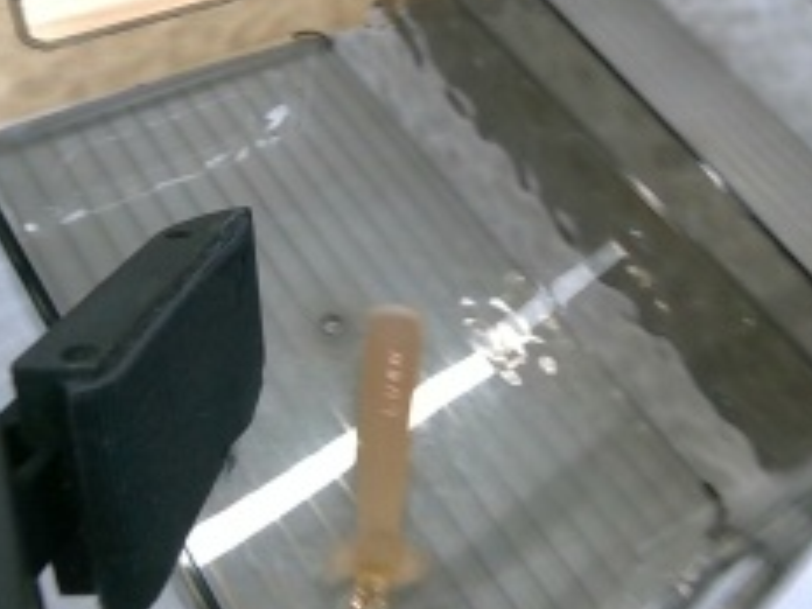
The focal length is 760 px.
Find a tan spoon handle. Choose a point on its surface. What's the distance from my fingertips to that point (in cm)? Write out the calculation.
Where the fingertips would meet: pixel (547, 247), depth ≈ 11.4 cm
Tan spoon handle: pixel (393, 344), depth ≈ 23.9 cm
Forward = object depth − fingertip depth = 23.9 − 11.4 = 12.5 cm
Right of the fingertips ≈ -3.8 cm
Down from the fingertips ≈ 3.9 cm
Total distance = √(forward² + right² + down²) = √(12.5² + (-3.8)² + 3.9²) = 13.6 cm
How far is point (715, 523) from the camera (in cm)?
24.6
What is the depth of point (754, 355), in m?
0.214
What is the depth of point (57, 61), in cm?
26.6
